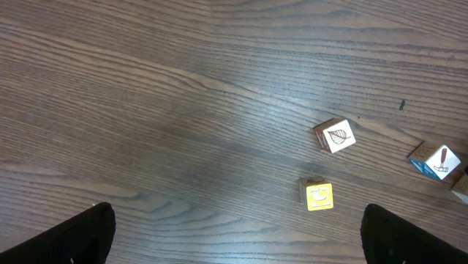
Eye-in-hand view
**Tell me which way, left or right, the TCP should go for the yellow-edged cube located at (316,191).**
right

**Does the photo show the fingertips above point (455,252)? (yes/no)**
yes

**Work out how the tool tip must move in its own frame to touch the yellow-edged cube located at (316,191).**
9.3 cm right / 10.6 cm down / 14.2 cm forward

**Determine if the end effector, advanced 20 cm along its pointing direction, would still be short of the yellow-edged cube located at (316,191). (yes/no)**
no

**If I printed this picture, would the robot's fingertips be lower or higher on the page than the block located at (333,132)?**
lower

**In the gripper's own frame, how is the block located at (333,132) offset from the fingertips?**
11.1 cm right / 4.5 cm down / 16.9 cm forward

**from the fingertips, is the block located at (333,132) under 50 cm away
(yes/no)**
yes

